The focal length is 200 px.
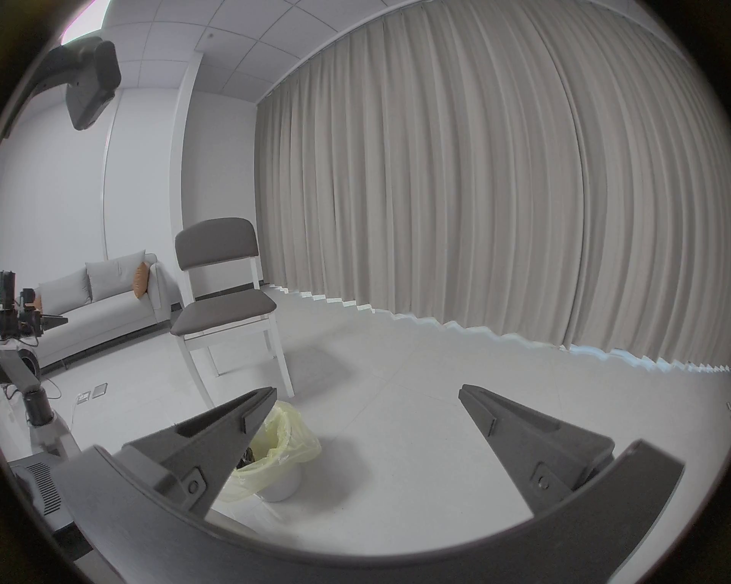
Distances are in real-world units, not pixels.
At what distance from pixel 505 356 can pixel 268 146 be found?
10.864ft

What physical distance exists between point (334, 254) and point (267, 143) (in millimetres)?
1912

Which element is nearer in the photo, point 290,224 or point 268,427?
point 268,427

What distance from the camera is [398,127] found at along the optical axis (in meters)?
1.197

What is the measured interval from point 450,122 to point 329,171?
1.155 m

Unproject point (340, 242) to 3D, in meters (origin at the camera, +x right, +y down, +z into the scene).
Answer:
(-0.226, -0.459, 1.763)

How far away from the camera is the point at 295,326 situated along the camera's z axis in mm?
1484

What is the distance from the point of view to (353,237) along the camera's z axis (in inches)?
63.89

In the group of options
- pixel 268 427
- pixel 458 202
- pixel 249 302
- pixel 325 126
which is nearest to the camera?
pixel 268 427

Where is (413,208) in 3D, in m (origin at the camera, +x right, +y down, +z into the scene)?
(0.345, -0.603, 1.321)

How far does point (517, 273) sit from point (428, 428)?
3.273 ft

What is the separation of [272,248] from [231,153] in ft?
4.982

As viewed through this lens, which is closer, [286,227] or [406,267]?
[406,267]

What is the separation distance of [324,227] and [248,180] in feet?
5.572

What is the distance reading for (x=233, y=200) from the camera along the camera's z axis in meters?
2.266

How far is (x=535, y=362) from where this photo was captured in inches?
33.37

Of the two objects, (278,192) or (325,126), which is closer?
(325,126)

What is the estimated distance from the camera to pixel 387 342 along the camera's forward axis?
1216 mm

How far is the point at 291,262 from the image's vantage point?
2.302 m

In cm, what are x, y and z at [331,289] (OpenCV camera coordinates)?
(-34.3, -2.9, 202.2)

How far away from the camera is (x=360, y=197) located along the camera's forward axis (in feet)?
5.070

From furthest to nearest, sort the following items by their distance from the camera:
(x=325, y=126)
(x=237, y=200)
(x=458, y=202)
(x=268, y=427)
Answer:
(x=237, y=200) > (x=325, y=126) > (x=458, y=202) > (x=268, y=427)

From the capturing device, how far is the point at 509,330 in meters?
1.110
